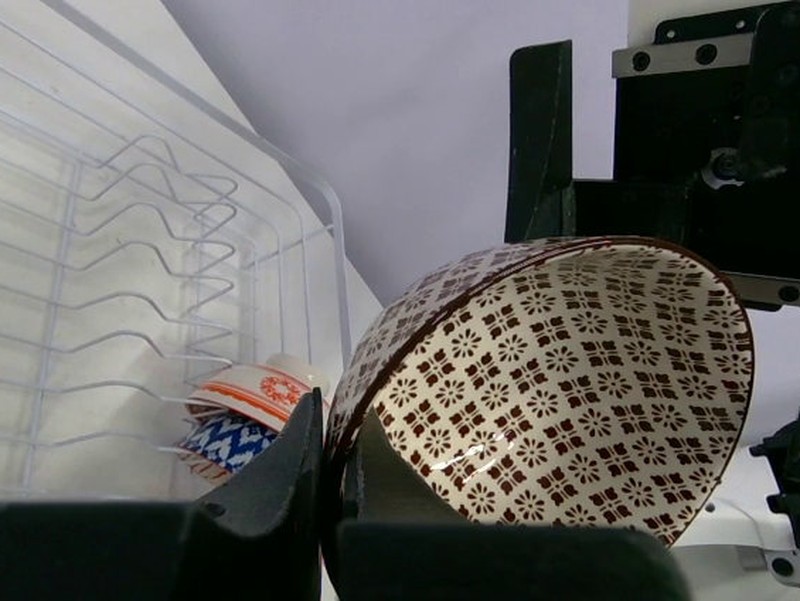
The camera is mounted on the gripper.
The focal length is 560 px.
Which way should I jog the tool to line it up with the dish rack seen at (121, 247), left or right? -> Left.
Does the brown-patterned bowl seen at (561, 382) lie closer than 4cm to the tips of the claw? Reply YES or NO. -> NO.
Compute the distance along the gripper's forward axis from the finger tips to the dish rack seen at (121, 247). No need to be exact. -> 25cm.
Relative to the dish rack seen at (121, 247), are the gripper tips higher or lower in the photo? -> Lower.
